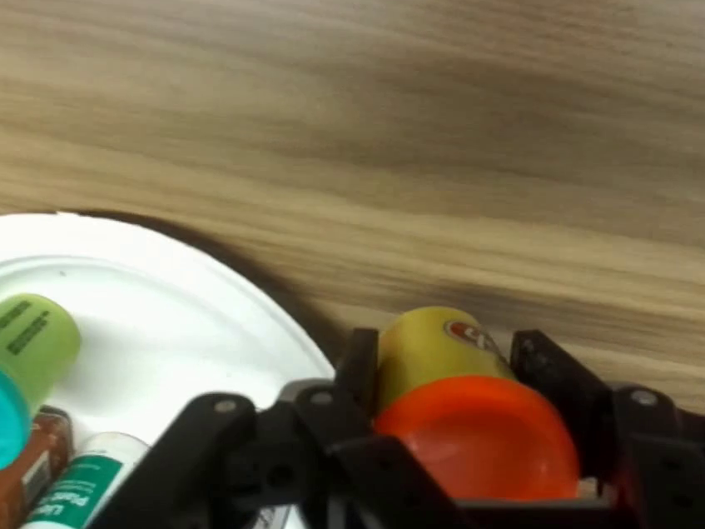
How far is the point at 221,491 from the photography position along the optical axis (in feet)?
0.344

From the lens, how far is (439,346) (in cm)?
15.9

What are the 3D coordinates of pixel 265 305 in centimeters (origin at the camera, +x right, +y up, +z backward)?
(-3.0, -1.4, -21.2)

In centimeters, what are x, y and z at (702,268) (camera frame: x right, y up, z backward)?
(11.6, -0.1, -20.6)

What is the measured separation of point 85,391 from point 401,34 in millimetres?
196

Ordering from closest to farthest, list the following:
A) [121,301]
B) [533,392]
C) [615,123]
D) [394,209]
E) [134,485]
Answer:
1. [134,485]
2. [533,392]
3. [615,123]
4. [394,209]
5. [121,301]

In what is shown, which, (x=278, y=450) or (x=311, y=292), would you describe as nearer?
(x=278, y=450)

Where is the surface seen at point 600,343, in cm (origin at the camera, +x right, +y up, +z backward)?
(8.9, -2.9, -22.2)

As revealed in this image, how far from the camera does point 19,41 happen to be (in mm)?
202

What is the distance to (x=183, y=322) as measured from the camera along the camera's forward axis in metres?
0.239

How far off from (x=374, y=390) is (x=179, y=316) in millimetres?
109

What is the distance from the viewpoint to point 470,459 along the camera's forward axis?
0.445 ft

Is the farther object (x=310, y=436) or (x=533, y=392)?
(x=533, y=392)

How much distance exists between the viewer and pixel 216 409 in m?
0.116

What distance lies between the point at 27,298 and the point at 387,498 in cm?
20.2

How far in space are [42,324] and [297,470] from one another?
0.158 m

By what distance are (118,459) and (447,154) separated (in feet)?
0.612

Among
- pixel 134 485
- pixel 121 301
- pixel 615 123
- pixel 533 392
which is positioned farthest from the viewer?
pixel 121 301

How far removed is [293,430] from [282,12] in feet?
0.426

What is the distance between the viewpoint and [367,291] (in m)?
0.226

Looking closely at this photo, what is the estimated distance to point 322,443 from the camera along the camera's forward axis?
0.354 ft

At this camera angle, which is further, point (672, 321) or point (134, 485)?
point (672, 321)

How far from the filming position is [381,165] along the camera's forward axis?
20.5 centimetres
